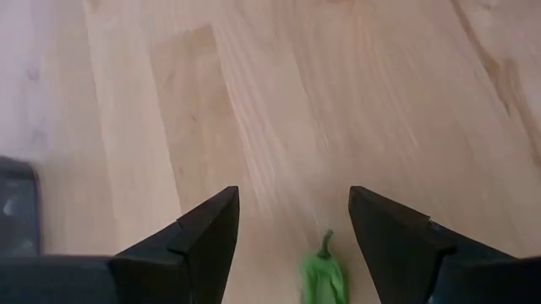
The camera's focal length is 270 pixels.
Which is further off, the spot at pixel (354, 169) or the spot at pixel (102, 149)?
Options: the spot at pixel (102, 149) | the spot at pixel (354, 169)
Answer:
the spot at pixel (102, 149)
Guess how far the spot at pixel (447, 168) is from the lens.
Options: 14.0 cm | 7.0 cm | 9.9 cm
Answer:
14.0 cm
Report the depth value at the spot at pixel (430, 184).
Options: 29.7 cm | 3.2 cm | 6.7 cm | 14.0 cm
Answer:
14.0 cm
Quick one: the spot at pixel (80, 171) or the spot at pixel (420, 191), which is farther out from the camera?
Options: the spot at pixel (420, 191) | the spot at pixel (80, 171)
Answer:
the spot at pixel (80, 171)
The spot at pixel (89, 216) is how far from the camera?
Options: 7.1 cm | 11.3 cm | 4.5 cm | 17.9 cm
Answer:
17.9 cm
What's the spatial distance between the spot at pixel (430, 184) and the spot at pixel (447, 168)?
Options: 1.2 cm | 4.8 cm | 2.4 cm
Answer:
1.2 cm
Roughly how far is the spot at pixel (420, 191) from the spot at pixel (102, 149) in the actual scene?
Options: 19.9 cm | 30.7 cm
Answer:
19.9 cm
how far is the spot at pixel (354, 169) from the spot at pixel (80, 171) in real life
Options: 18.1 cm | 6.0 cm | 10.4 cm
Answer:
18.1 cm
